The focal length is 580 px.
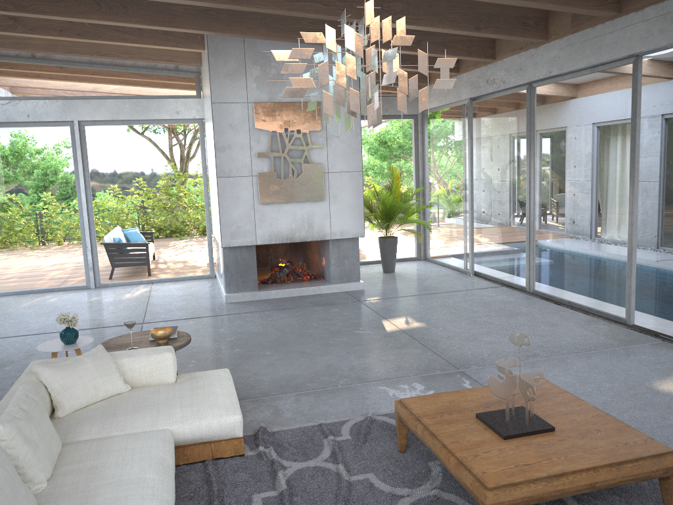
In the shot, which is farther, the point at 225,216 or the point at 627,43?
the point at 225,216

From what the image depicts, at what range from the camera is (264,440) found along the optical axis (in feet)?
12.5

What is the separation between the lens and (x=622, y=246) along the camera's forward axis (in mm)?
6153

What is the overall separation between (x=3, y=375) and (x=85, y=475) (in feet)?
10.2

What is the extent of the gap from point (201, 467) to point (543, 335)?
149 inches

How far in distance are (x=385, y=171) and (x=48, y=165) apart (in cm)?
561

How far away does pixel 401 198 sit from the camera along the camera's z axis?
9842mm

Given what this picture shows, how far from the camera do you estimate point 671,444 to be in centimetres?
357

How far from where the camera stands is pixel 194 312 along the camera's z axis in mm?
7564

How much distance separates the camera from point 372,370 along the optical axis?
16.7 ft

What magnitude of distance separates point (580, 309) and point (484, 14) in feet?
11.7

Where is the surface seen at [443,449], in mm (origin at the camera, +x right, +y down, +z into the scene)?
(537, 990, 2932)

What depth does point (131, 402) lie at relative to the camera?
12.3ft

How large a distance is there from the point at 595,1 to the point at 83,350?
6.19 m

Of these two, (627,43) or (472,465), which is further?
(627,43)

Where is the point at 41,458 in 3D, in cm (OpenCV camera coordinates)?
(-141, 99, 279)

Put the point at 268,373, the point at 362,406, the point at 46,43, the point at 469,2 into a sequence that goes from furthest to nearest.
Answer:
1. the point at 46,43
2. the point at 469,2
3. the point at 268,373
4. the point at 362,406

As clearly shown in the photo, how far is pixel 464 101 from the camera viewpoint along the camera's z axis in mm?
9016

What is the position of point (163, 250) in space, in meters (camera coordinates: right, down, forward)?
(-2.91, -0.03, 9.79)

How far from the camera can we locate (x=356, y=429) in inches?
155

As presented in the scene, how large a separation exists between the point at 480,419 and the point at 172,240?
24.9 feet

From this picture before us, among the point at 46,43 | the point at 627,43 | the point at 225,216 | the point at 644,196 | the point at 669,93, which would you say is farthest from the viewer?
the point at 644,196

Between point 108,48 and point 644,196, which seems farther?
point 644,196
